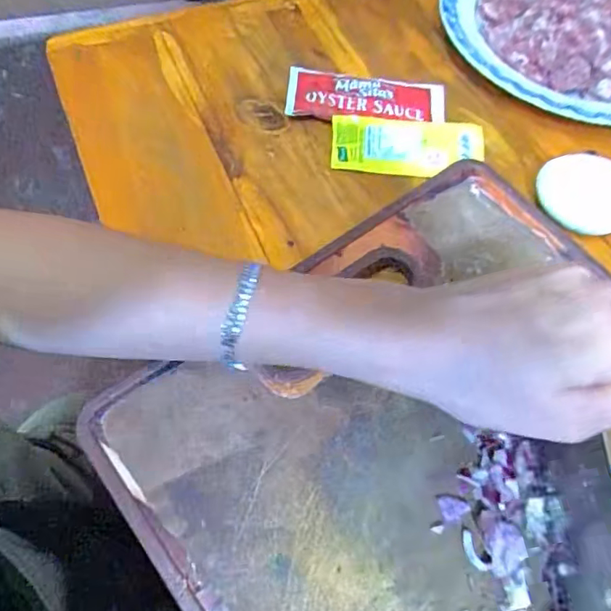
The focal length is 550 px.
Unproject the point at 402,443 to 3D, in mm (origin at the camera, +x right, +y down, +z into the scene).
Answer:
(49, 70, 277)

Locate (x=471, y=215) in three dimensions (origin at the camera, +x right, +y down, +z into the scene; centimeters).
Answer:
(10.4, -5.7, 34.3)

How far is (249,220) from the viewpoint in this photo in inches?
13.94

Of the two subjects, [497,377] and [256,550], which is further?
[256,550]

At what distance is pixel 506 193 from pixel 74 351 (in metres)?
0.27

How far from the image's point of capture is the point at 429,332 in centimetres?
21.0

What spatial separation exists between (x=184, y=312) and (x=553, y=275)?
15.2 cm

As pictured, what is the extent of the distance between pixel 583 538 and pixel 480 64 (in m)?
0.32

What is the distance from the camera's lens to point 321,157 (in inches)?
14.75

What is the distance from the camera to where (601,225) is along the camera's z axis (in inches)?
13.64

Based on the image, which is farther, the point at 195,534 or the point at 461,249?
the point at 461,249

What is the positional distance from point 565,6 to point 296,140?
0.690 ft

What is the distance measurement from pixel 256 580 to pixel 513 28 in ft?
1.31

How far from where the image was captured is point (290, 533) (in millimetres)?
255

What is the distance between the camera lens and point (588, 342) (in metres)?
0.19

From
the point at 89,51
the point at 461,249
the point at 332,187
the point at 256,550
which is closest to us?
the point at 256,550

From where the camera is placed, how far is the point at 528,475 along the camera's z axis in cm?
26.5

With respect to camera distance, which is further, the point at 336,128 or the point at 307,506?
the point at 336,128

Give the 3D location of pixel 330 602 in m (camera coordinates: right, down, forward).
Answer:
(0.011, 0.132, 0.244)

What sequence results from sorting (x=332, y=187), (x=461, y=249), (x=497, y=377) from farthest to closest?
1. (x=332, y=187)
2. (x=461, y=249)
3. (x=497, y=377)

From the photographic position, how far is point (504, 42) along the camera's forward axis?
0.40m

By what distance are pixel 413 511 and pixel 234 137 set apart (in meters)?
0.27

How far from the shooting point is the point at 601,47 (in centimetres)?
37.2
